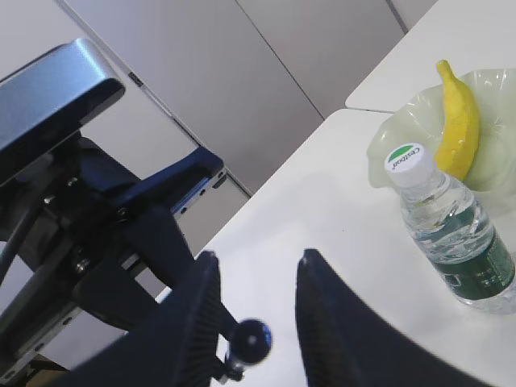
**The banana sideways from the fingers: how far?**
Right 245 millimeters

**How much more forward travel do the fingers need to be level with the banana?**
337 millimeters

